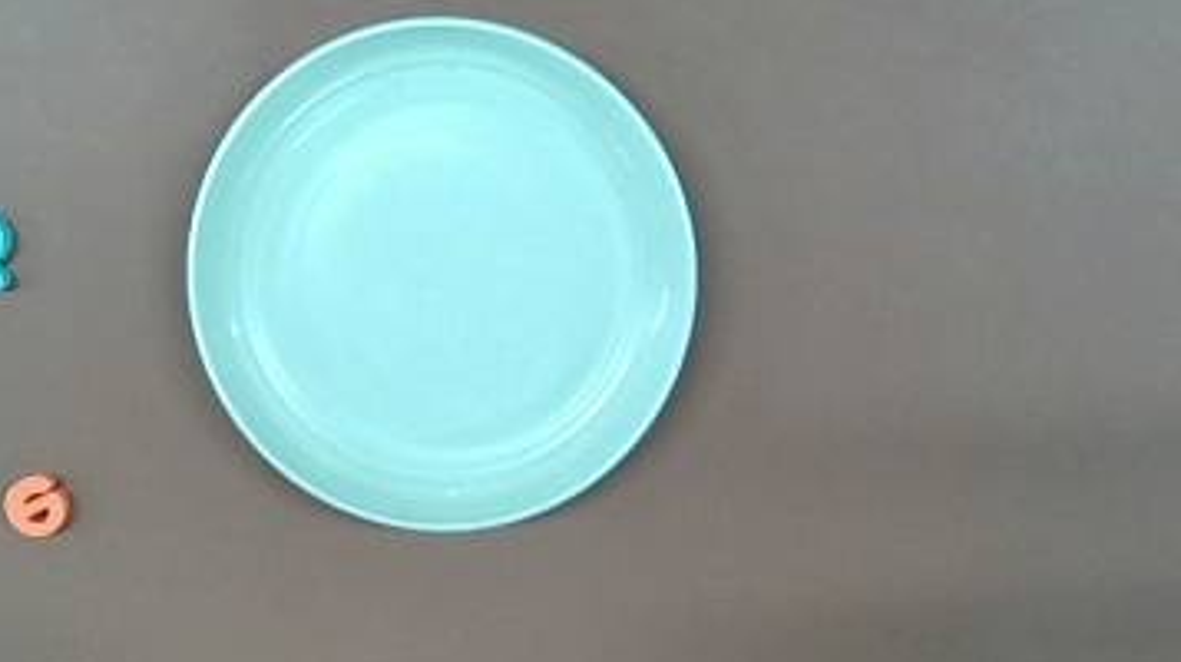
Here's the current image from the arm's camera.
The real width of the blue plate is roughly 0.20 m.
